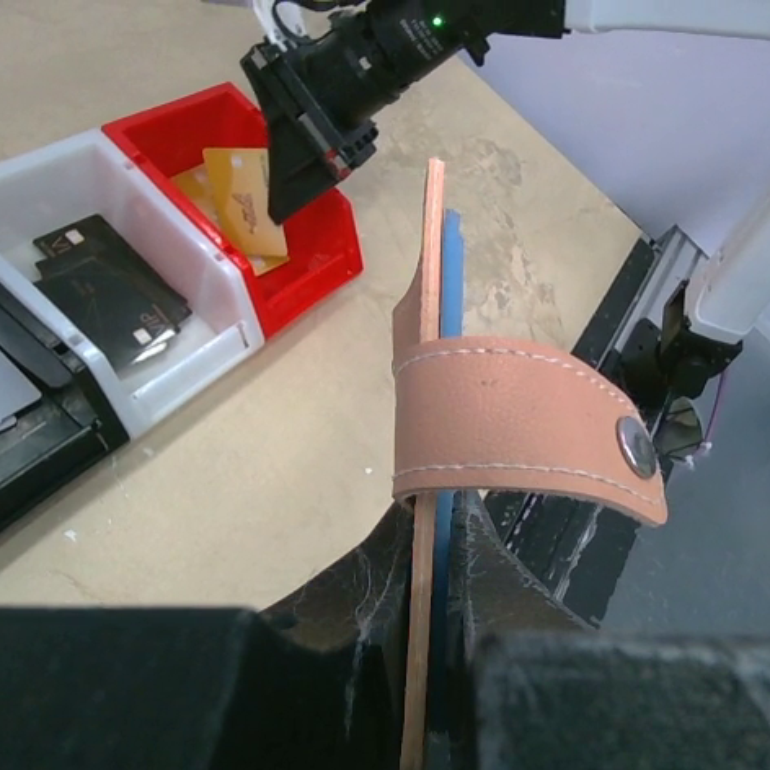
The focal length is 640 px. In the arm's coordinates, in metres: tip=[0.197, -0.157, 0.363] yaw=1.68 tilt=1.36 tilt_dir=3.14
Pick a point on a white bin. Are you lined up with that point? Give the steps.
White bin: pixel (4, 204)
Spot straight below the gripper: (442, 503)
Offset right in the picture ≈ -0.198 m
Offset up in the picture ≈ 0.265 m
Picture right, in the arm's axes = (cos(yaw), sin(yaw)) = (cos(1.68), sin(1.68)) = (-0.109, 0.994)
Picture up, in the arm's axes = (-sin(yaw), cos(yaw)) = (-0.994, -0.109)
Move = offset right × picture right + offset up × picture up = -0.198 × (-0.109, 0.994) + 0.265 × (-0.994, -0.109) = (-0.242, -0.226) m
New position = tip + move = (0.197, -0.157) + (-0.242, -0.226) = (-0.045, -0.383) m
Distance to move = √((-0.242)² + (-0.226)²) = 0.331 m
Lined up (within 0.02 m)? 0.331 ≥ 0.02, so no
